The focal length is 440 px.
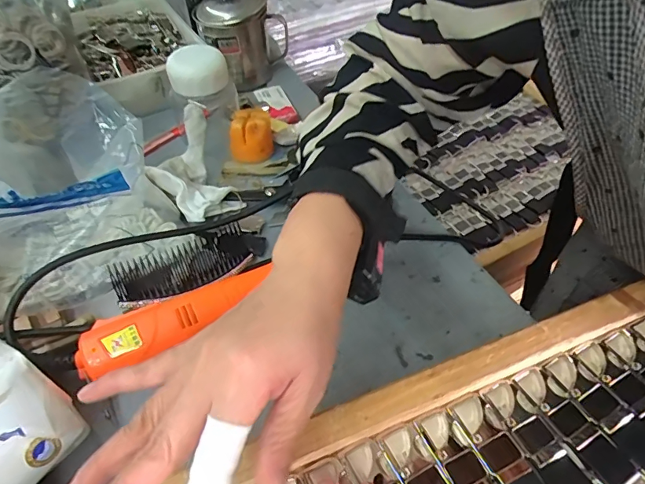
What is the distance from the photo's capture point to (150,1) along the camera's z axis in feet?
2.11

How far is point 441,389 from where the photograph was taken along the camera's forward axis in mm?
266

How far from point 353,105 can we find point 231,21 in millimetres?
295

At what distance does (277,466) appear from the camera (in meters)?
0.19

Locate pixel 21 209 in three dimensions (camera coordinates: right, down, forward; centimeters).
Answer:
(-22.0, -2.4, 32.2)

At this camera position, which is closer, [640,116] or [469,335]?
[640,116]

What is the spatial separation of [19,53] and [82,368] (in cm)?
30.0

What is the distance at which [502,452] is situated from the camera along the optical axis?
255mm

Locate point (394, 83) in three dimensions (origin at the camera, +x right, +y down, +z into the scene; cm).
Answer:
(5.3, -11.7, 32.5)

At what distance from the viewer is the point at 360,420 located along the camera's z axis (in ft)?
0.84

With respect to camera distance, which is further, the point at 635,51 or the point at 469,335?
the point at 469,335

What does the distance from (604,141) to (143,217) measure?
1.236 feet

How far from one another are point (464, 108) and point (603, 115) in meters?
0.12

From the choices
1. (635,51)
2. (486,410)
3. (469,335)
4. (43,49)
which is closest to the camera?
(635,51)

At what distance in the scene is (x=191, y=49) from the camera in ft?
1.51

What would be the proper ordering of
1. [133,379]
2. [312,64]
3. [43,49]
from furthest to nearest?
[312,64], [43,49], [133,379]

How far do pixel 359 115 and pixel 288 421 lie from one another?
0.697 ft

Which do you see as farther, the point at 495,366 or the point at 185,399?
the point at 495,366

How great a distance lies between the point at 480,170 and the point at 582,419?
524 mm

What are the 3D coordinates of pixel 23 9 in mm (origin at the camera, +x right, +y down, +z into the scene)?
(-275, -215, 406)

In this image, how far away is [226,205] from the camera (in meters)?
0.45

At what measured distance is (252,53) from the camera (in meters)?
0.59

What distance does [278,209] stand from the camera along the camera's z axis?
0.46 metres
